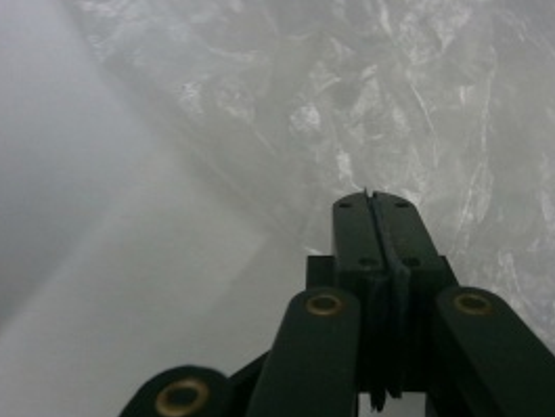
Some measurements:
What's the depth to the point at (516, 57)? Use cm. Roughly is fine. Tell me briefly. Relative to the camera, the point at (516, 57) sits at a depth of 13 cm.
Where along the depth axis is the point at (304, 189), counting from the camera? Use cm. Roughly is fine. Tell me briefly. Seen from the camera, the point at (304, 189) lies at a depth of 13 cm.
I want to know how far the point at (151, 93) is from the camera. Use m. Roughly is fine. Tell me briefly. In camera coordinates, the point at (151, 93) has a depth of 0.15 m.
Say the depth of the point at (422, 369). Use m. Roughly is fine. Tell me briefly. The point at (422, 369) is at a depth of 0.08 m.
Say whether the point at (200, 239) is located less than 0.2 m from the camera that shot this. yes
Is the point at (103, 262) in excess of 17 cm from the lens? no
